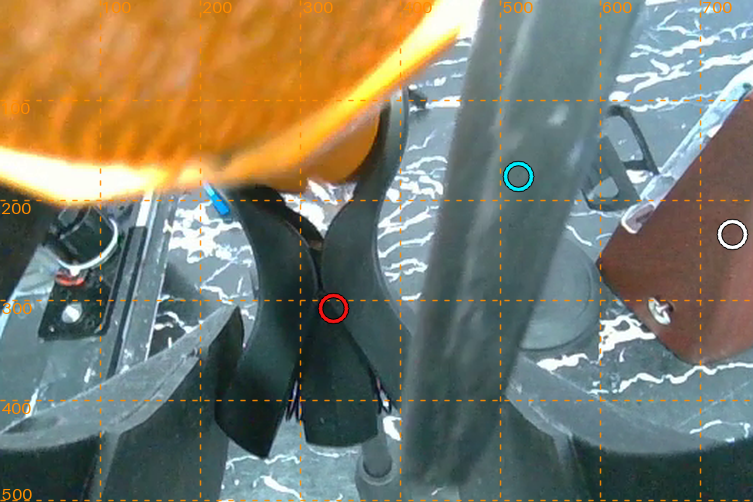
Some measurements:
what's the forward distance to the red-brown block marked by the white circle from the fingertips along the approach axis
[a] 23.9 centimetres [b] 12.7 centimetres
b
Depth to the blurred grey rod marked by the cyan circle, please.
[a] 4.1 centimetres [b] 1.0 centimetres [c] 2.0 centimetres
a
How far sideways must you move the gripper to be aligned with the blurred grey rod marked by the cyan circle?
1.4 centimetres right
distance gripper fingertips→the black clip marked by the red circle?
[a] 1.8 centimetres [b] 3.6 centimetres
b
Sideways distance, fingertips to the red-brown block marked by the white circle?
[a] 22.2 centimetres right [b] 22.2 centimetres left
a
